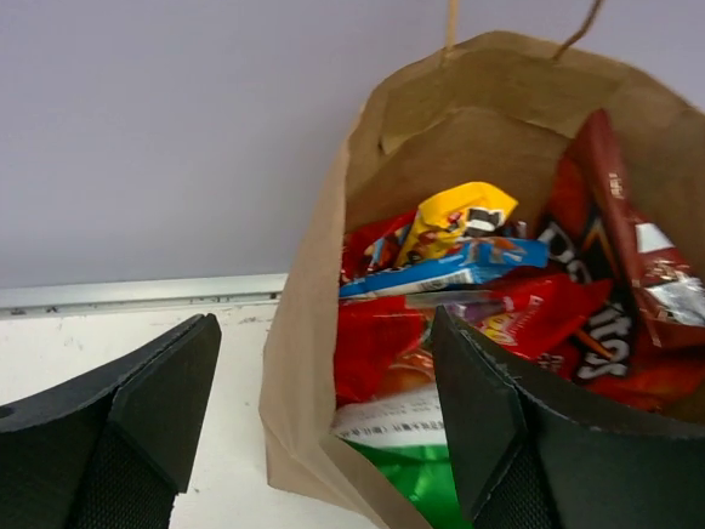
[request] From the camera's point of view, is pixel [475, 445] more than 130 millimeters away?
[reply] No
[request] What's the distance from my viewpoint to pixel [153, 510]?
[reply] Roughly 98 millimeters
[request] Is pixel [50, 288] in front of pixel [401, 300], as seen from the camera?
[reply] No
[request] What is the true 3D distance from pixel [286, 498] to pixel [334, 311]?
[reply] Roughly 300 millimeters
